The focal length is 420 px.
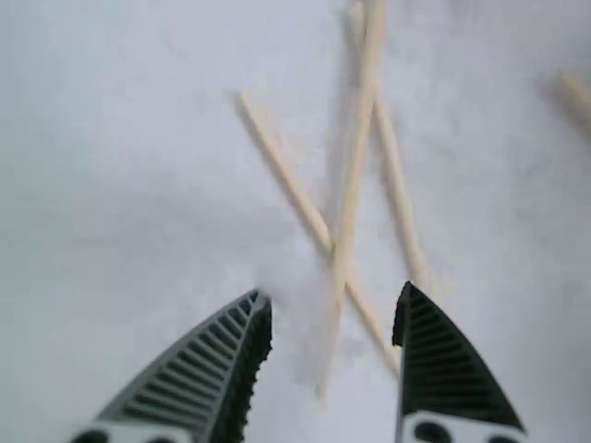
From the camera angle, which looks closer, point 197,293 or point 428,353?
point 428,353

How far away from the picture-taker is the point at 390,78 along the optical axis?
5.86 inches

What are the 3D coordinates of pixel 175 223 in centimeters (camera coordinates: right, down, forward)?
(-4.9, 0.1, 16.9)

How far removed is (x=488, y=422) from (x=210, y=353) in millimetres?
60

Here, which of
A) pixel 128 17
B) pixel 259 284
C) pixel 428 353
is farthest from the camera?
pixel 259 284

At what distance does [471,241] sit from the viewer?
0.537 feet

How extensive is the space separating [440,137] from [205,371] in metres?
0.114

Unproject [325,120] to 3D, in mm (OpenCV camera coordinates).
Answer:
(11, -38, 154)

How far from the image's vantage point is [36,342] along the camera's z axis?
0.189 m

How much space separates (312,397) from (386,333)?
0.046 metres

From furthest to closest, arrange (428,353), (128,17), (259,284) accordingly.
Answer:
(259,284) → (128,17) → (428,353)

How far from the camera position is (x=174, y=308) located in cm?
18.0

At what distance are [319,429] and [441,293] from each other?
3.40 inches

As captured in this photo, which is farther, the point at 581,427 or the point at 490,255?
the point at 581,427

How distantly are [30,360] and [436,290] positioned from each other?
184 mm

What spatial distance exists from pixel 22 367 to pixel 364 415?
16.0 cm

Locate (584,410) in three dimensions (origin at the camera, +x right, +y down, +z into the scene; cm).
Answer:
(12.8, 8.4, 18.5)

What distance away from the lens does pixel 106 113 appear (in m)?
0.159

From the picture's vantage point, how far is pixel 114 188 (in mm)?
166

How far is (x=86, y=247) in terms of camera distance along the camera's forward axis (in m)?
0.174

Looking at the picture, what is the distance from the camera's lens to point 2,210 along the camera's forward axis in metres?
0.172

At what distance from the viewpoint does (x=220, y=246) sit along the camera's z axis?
0.559ft
